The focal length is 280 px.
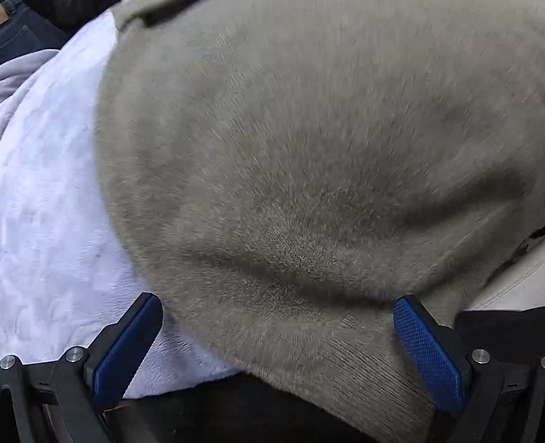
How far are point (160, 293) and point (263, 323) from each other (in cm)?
4.2

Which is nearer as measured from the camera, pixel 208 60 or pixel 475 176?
pixel 475 176

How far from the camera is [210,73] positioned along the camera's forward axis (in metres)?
0.11

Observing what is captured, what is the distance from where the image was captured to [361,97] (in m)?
0.09

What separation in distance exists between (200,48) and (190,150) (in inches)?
2.50

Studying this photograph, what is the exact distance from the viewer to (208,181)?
101mm

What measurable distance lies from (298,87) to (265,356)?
0.10m

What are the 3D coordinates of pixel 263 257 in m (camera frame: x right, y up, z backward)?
(-0.003, -0.012, -0.094)

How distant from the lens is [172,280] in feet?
0.33

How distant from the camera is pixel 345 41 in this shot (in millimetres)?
97

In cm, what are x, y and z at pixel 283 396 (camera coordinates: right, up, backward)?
(0.4, -6.2, -8.4)

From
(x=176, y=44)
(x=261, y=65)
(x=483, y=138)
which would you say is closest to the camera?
(x=483, y=138)

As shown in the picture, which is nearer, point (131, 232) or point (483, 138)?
point (483, 138)

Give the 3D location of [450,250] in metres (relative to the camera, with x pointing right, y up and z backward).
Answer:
(0.064, -0.011, -0.084)

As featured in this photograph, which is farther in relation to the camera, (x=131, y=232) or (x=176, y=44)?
(x=176, y=44)

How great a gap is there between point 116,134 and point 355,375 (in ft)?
0.48

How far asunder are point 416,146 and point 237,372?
0.335 feet

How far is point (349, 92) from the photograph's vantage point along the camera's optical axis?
0.295 ft

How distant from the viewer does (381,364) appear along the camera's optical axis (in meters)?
0.08

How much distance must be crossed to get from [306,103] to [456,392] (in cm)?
10.3

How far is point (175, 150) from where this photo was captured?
0.351ft

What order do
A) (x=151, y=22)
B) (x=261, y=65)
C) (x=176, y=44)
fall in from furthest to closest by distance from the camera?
(x=151, y=22), (x=176, y=44), (x=261, y=65)

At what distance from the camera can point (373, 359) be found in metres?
0.08
